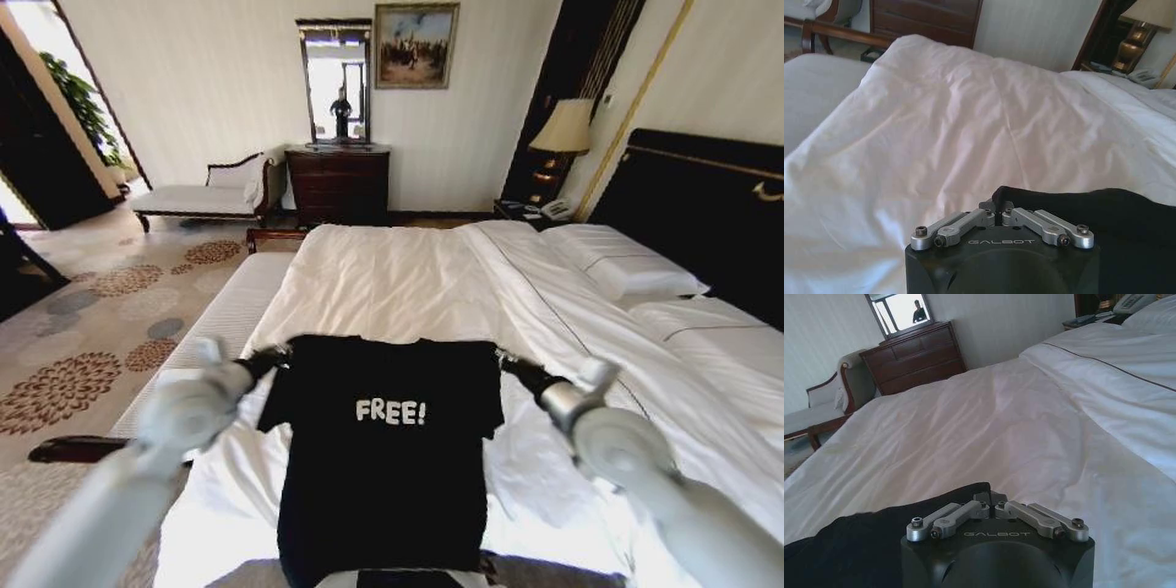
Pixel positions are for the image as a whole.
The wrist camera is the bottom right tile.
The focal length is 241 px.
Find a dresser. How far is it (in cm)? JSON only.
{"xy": [916, 355], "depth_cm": 278.2}
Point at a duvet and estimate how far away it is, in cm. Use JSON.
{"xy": [986, 429], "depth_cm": 76.7}
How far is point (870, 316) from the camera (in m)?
2.94
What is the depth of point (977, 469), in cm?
61.4
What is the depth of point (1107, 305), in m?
1.88
